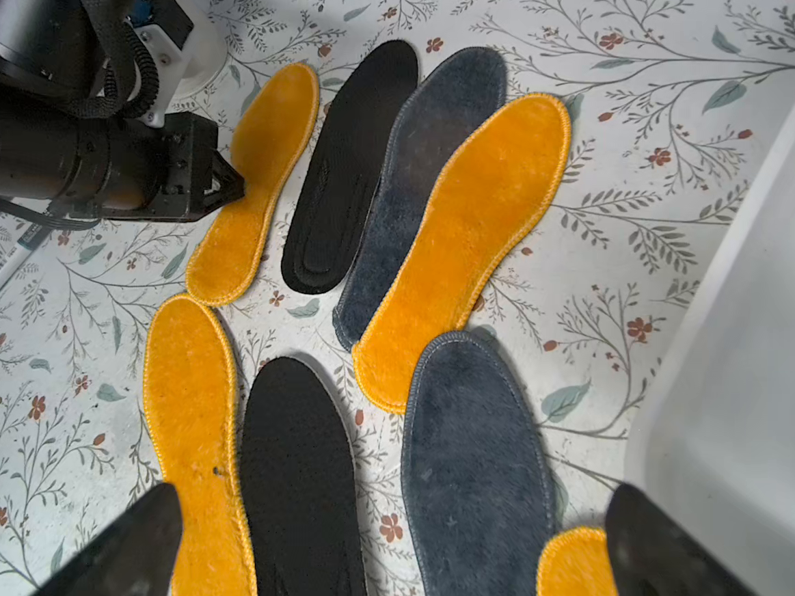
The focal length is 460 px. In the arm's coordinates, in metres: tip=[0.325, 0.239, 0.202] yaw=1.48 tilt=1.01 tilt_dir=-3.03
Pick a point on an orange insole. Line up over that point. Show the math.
Orange insole: pixel (187, 351)
Where the gripper would land: (498, 522)
Error right in the image ≈ -0.231 m
Error up in the image ≈ 0.107 m
Image right, in the arm's axes = (cos(yaw), sin(yaw)) = (cos(1.48), sin(1.48)) = (0.091, 0.996)
Image up, in the arm's axes = (-sin(yaw), cos(yaw)) = (-0.996, 0.091)
Move = error right × image right + error up × image up = -0.231 × (0.091, 0.996) + 0.107 × (-0.996, 0.091) = (-0.128, -0.220) m
Target = tip + move = (0.325, 0.239) + (-0.128, -0.220) = (0.197, 0.019) m
Distance to move = √((-0.128)² + (-0.220)²) = 0.255 m
Lined up before the move (within 0.02 m)? 0.255 ≥ 0.02, so no
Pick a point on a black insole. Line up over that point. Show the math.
Black insole: pixel (346, 160)
Where the gripper would land: (498, 522)
Error right in the image ≈ -0.102 m
Error up in the image ≈ 0.247 m
Image right, in the arm's axes = (cos(yaw), sin(yaw)) = (cos(1.48), sin(1.48)) = (0.091, 0.996)
Image up, in the arm's axes = (-sin(yaw), cos(yaw)) = (-0.996, 0.091)
Move = error right × image right + error up × image up = -0.102 × (0.091, 0.996) + 0.247 × (-0.996, 0.091) = (-0.255, -0.079) m
Target = tip + move = (0.325, 0.239) + (-0.255, -0.079) = (0.070, 0.160) m
Distance to move = √((-0.255)² + (-0.079)²) = 0.267 m
Lined up before the move (within 0.02 m)? 0.267 ≥ 0.02, so no
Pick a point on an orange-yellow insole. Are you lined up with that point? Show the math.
Orange-yellow insole: pixel (497, 180)
Where the gripper would land: (498, 522)
Error right in the image ≈ 0.019 m
Error up in the image ≈ 0.199 m
Image right, in the arm's axes = (cos(yaw), sin(yaw)) = (cos(1.48), sin(1.48)) = (0.091, 0.996)
Image up, in the arm's axes = (-sin(yaw), cos(yaw)) = (-0.996, 0.091)
Move = error right × image right + error up × image up = 0.019 × (0.091, 0.996) + 0.199 × (-0.996, 0.091) = (-0.196, 0.037) m
Target = tip + move = (0.325, 0.239) + (-0.196, 0.037) = (0.129, 0.276) m
Distance to move = √((-0.196)² + 0.037²) = 0.199 m
Lined up (within 0.02 m)? 0.199 ≥ 0.02, so no
